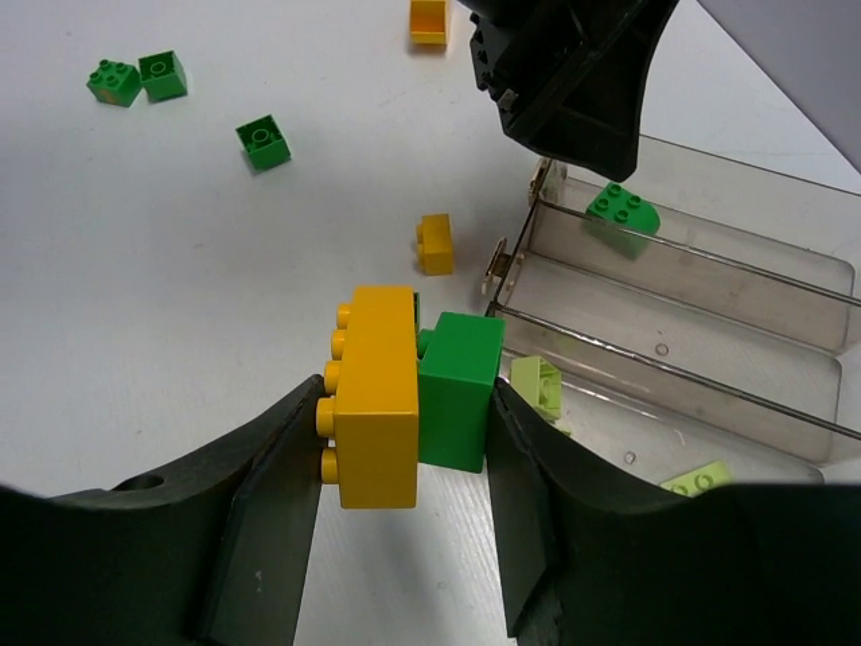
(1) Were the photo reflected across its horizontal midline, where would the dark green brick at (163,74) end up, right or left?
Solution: left
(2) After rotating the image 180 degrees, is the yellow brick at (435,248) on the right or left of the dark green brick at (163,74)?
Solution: left
